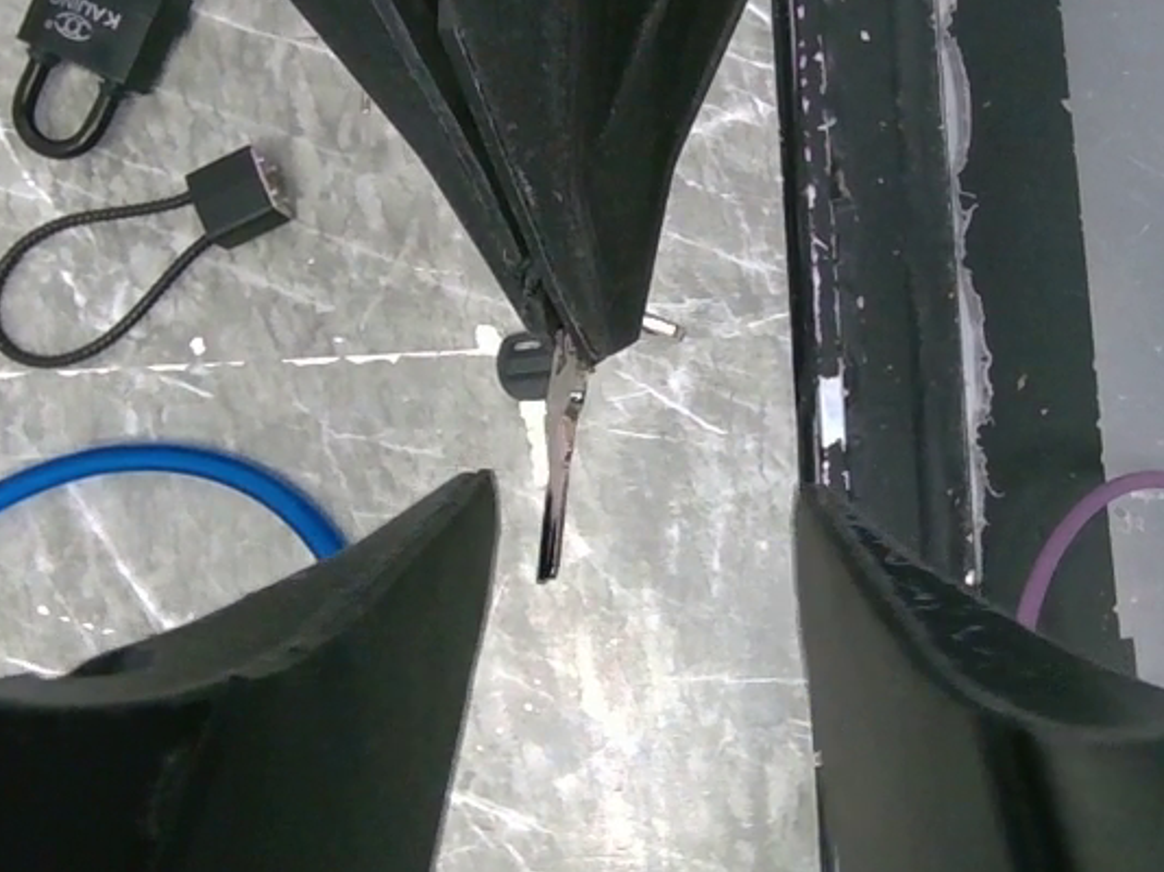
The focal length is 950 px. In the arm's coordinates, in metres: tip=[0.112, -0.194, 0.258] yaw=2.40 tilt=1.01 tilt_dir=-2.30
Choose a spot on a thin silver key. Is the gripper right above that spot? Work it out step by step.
Thin silver key: pixel (565, 400)
Going straight down, the gripper lands at: (679, 501)
Error right in the picture ≈ -0.013 m
Error up in the picture ≈ 0.015 m
Picture right, in the arm's axes = (cos(yaw), sin(yaw)) = (cos(2.40), sin(2.40)) = (-0.737, 0.675)
Picture up, in the arm's axes = (-sin(yaw), cos(yaw)) = (-0.675, -0.737)
Move = error right × picture right + error up × picture up = -0.013 × (-0.737, 0.675) + 0.015 × (-0.675, -0.737) = (-0.001, -0.020) m
Goal = tip + move = (0.112, -0.194) + (-0.001, -0.020) = (0.111, -0.214) m
Length of the move = √((-0.001)² + (-0.020)²) = 0.02002 m
Lined up (within 0.02 m)? 0.02002 ≥ 0.02, so no
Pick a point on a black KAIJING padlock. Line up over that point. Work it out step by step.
Black KAIJING padlock: pixel (110, 18)
Going straight down, the gripper lands at: (679, 501)
Error right in the picture ≈ -0.240 m
Error up in the picture ≈ 0.198 m
Picture right, in the arm's axes = (cos(yaw), sin(yaw)) = (cos(2.40), sin(2.40)) = (-0.737, 0.675)
Picture up, in the arm's axes = (-sin(yaw), cos(yaw)) = (-0.675, -0.737)
Move = error right × picture right + error up × picture up = -0.240 × (-0.737, 0.675) + 0.198 × (-0.675, -0.737) = (0.043, -0.308) m
Goal = tip + move = (0.112, -0.194) + (0.043, -0.308) = (0.155, -0.502) m
Length of the move = √(0.043² + (-0.308)²) = 0.311 m
Already lined up (within 0.02 m)? 0.311 ≥ 0.02, so no
